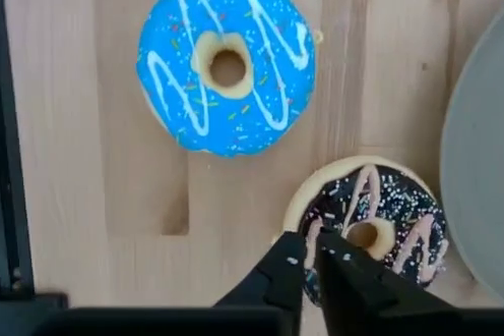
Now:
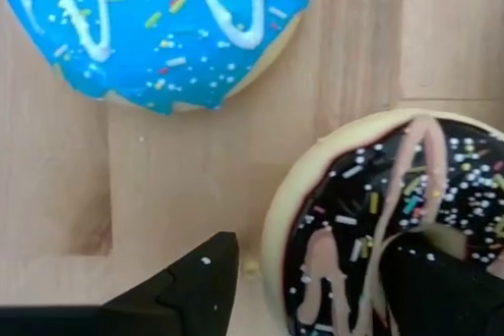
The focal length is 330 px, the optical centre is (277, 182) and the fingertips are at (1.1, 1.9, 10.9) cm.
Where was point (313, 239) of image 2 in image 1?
[312, 224]
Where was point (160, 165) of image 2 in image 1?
[219, 182]
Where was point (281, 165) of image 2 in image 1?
[292, 181]
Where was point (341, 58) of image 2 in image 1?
[327, 120]
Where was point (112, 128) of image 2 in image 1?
[190, 159]
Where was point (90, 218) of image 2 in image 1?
[174, 212]
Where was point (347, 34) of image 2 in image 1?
[331, 108]
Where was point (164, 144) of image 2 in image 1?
[224, 171]
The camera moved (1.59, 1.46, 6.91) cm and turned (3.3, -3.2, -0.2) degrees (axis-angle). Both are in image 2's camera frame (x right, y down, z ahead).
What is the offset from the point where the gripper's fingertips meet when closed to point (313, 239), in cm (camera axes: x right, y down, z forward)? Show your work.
Same point in image 1: (312, 224)
Lens distortion: small, but the point shifts too little to triangulate reliably
Estimated depth ~ 7.8 cm
Right of the camera = (x - centre x) * depth / focal length = (313 - 277) * 7.8 / 330 = 0.9 cm
Down from the camera = (y - centre y) * depth / focal length = (239 - 182) * 7.8 / 330 = 1.3 cm
Offset = (right, down, depth) - fingertips = (0.9, 1.3, 7.8) - (1.1, 1.9, 10.9) = (-0.2, -0.6, -3.1) cm
Between the fingers? maybe
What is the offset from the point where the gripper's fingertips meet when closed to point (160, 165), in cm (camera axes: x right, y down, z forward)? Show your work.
Same point in image 1: (219, 182)
Lens distortion: small
Corrected for the turn = (219, 182) rotated by (-3.3, 3.2, 0.2) degrees = (238, 201)
Disparity in x = 238 - 160 = 78 px
Pixels from centre = 238 - 277 = -39 px
Depth = (focal length * move right - pixels from centre * move ahead) / disparity = (330 * 1.59 - (-39) * 6.91) / 78 = (524.7 - (-269.49)) / 78 = 794.19 / 78 = 10.2 cm
Right of the camera = (x - centre x) * depth / focal length = (160 - 277) * 10.2 / 330 = -3.6 cm
Down from the camera = (y - centre y) * depth / focal length = (165 - 182) * 10.2 / 330 = -0.5 cm
Offset = (right, down, depth) - fingertips = (-3.6, -0.5, 10.2) - (1.1, 1.9, 10.9) = (-4.7, -2.4, -0.7) cm
Between the fingers? no
